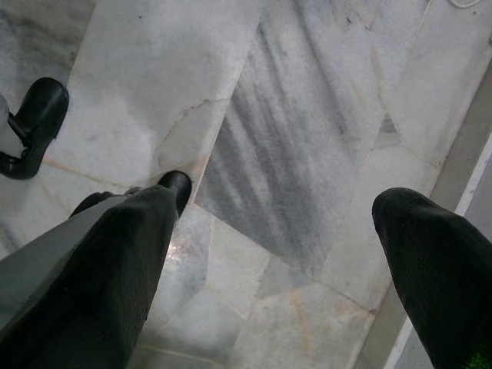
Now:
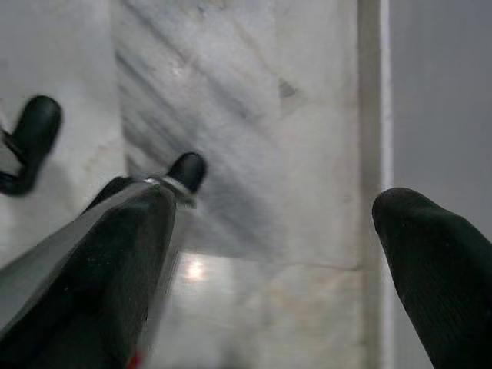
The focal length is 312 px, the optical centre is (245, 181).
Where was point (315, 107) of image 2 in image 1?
[404, 153]
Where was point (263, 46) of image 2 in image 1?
[386, 79]
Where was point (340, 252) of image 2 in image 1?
[366, 290]
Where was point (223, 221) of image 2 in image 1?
[280, 216]
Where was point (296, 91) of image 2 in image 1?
[395, 131]
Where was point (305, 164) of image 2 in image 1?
[373, 198]
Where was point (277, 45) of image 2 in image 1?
[398, 84]
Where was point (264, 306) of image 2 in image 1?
[279, 309]
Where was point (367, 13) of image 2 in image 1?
[488, 93]
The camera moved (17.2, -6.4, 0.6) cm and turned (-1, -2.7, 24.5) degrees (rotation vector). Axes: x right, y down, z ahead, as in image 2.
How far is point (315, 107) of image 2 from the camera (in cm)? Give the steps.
Match in image 1: (404, 153)
Lens distortion: small
With the camera's turn undone = (404, 153) rotated by (1, 2.7, -24.5) degrees = (395, 79)
Disparity in x = 395 - 315 = 80 px
Pixels from centre = 395 - 245 = 150 px
Depth = (focal length · move right - pixels from centre · move ahead) / disparity = (312 · 17.2 - 150 · 0.6) / 80 = (5366.4 - 90) / 80 = 5276.4 / 80 = 66.0 cm
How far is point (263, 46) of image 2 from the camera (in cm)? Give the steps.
Match in image 1: (386, 79)
Lens distortion: small
With the camera's turn undone = (386, 79) rotated by (1, 2.7, -24.5) degrees = (347, 17)
Disparity in x = 347 - 263 = 84 px
Pixels from centre = 347 - 245 = 102 px
Depth = (focal length · move right - pixels from centre · move ahead) / disparity = (312 · 17.2 - 102 · 0.6) / 84 = (5366.4 - 61.2) / 84 = 5305.2 / 84 = 63.2 cm
